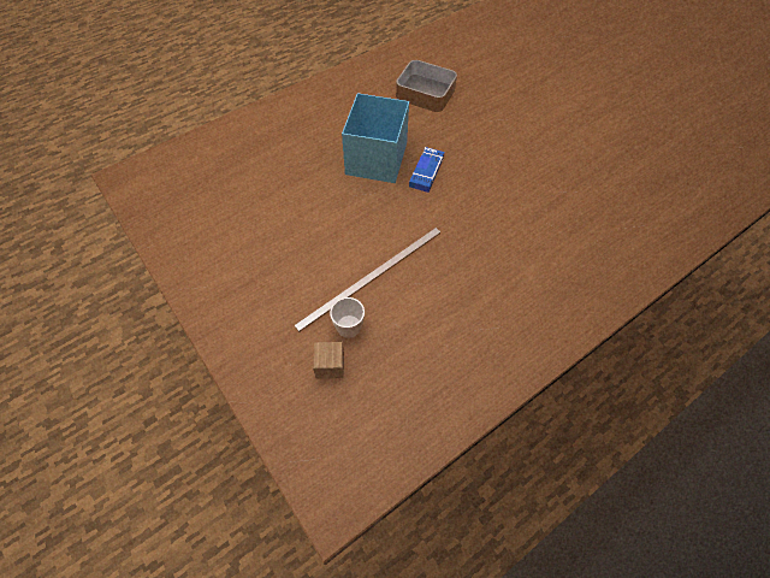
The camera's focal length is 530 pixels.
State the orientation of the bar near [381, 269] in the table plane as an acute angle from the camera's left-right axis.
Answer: 40°.
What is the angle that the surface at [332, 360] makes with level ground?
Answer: 1°.
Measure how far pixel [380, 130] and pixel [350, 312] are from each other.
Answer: 40 centimeters.
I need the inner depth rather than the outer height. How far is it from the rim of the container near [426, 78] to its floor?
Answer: 3 centimeters.
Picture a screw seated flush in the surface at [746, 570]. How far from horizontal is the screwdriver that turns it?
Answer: 0°.
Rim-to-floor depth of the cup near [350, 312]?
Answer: 4 centimeters.
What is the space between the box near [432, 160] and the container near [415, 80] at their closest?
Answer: 12 centimeters.
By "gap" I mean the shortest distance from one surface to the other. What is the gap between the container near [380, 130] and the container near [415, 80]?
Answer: 11 centimeters.
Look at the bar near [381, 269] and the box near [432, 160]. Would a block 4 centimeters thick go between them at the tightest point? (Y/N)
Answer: Y.
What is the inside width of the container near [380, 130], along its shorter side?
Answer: 9 centimeters.
